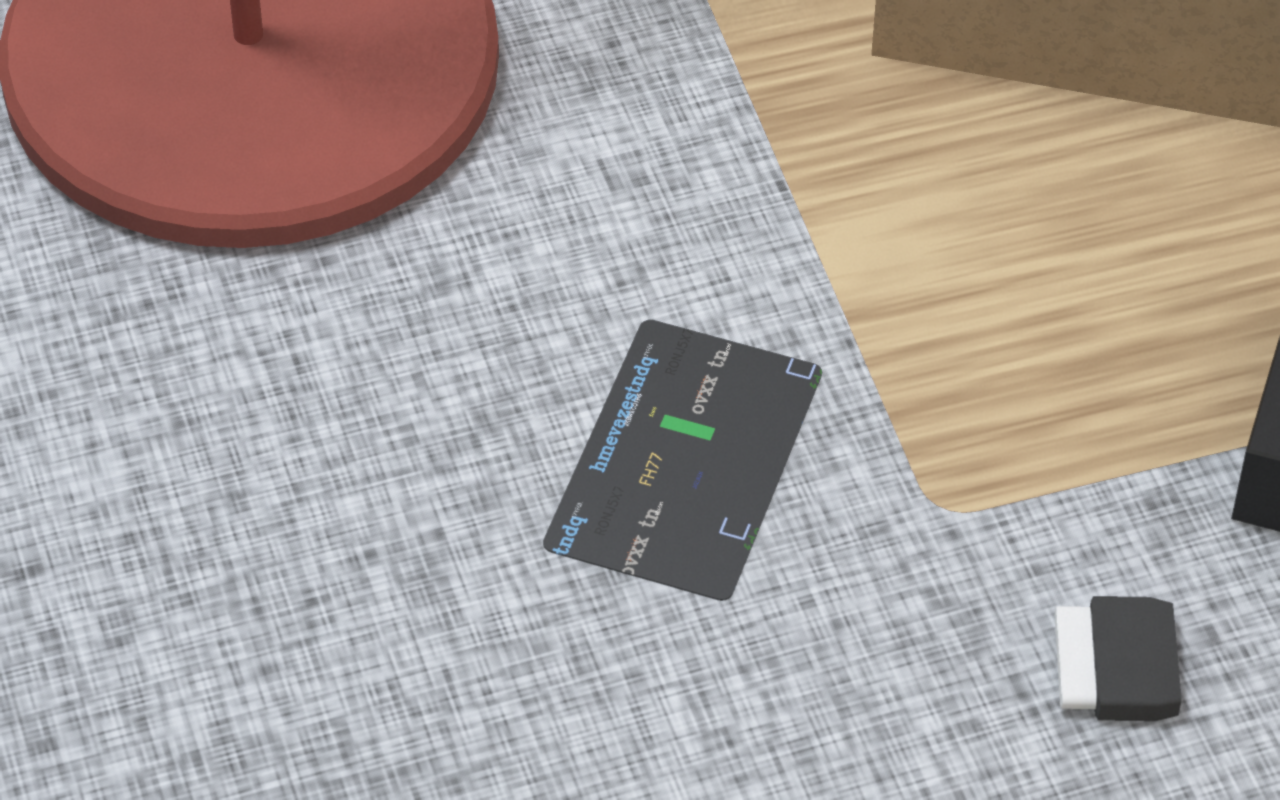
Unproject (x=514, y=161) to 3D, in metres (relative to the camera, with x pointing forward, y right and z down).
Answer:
(1.125, -0.037, -0.070)

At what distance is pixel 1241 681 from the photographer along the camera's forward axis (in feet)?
3.322

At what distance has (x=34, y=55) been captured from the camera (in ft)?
3.712

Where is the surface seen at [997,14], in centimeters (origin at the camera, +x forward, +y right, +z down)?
(112.7, 10.5, -11.3)

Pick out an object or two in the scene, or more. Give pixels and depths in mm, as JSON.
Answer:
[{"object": "card", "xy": [684, 460], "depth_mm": 1056}]

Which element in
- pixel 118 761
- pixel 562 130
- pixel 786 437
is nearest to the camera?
pixel 118 761

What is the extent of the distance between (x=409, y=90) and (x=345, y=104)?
0.019 m

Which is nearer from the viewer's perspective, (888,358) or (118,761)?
(118,761)

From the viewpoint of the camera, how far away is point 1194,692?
1.010 metres

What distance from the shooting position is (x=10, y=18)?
3.746ft

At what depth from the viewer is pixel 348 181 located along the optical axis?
110.1cm

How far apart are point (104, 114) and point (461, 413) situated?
14.6 centimetres

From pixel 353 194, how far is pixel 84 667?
0.553 feet

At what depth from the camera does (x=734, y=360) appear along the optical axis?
1.078 metres

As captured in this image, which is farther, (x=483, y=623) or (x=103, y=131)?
(x=103, y=131)

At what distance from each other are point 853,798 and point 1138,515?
122mm

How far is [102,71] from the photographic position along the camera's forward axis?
112.7 centimetres

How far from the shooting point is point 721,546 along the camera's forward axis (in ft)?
3.405
